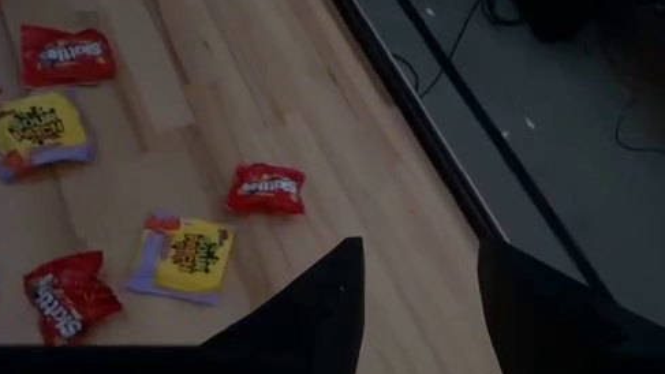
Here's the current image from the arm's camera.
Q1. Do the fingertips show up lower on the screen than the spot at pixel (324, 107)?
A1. yes

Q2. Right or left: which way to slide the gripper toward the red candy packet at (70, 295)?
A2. left

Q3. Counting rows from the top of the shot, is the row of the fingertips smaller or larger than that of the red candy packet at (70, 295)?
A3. smaller

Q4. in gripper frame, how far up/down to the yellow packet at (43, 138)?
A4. 5.0 centimetres down

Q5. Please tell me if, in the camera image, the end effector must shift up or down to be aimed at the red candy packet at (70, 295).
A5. down

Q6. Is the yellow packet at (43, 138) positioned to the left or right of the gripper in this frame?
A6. left

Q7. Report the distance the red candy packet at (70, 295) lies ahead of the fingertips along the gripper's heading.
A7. 19.8 centimetres

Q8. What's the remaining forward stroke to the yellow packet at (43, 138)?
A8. 29.2 centimetres

